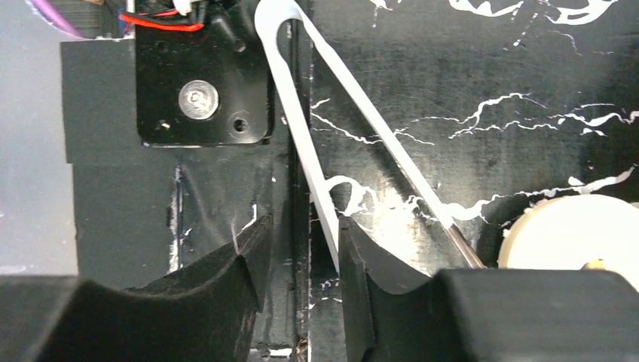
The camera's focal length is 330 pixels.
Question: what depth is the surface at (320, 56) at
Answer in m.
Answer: 0.168 metres.

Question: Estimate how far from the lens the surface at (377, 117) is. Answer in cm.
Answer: 16.7 centimetres.

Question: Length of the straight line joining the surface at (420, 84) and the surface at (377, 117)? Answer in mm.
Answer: 28 millimetres.

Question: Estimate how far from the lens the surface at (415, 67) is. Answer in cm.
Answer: 16.7 centimetres.

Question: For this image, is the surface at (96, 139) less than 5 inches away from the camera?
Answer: No.

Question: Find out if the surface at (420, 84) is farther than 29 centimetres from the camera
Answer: No.

